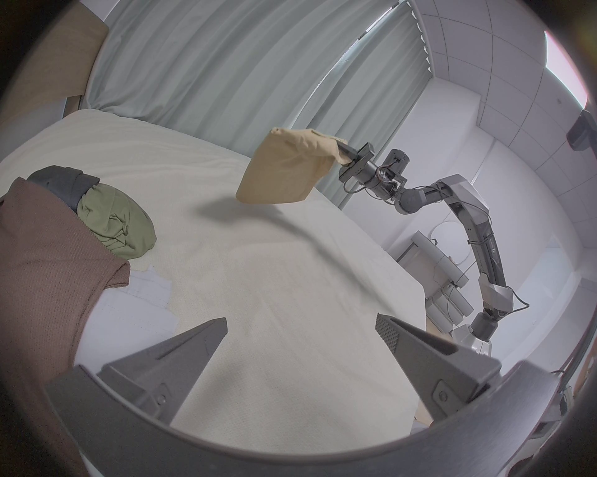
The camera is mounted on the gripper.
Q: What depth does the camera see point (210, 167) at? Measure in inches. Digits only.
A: 20.4
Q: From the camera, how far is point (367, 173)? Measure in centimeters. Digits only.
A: 35.1
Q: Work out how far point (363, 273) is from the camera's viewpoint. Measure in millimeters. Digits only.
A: 523
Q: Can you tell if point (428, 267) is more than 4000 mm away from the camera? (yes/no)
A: no
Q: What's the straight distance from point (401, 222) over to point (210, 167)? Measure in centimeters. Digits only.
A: 228.2
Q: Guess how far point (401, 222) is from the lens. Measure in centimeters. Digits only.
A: 198.9
